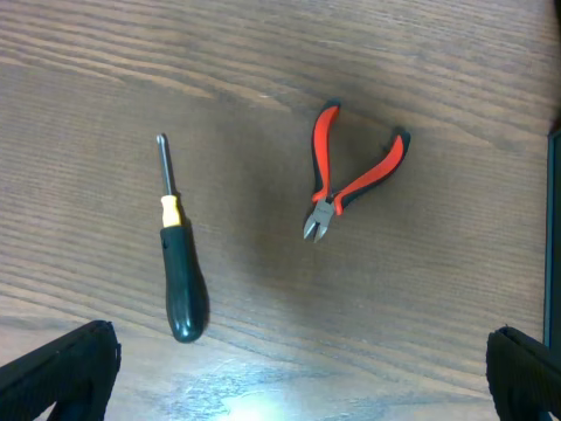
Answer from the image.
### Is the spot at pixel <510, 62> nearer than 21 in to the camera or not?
yes

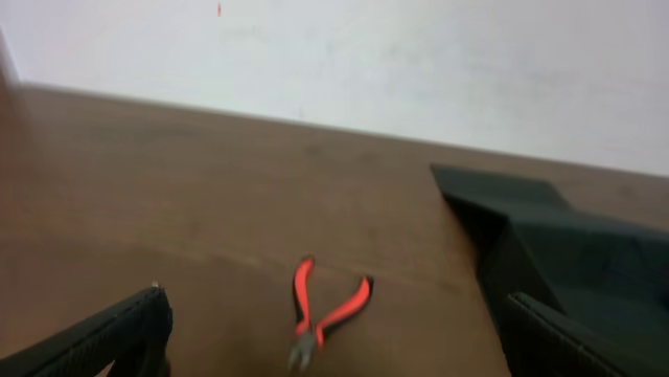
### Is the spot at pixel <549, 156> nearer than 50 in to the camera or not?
yes

